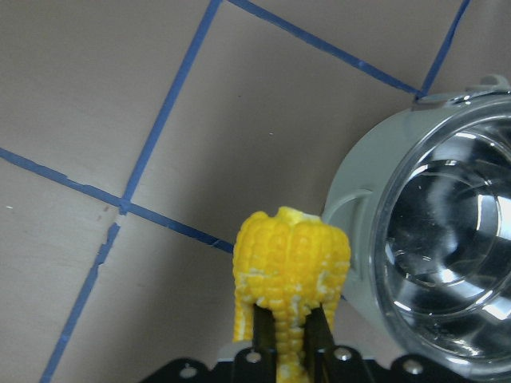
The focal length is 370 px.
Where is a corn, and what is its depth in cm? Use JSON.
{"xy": [291, 257], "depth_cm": 14.6}
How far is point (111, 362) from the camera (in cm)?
39.9
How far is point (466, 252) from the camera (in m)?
0.40
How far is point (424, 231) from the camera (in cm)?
39.2
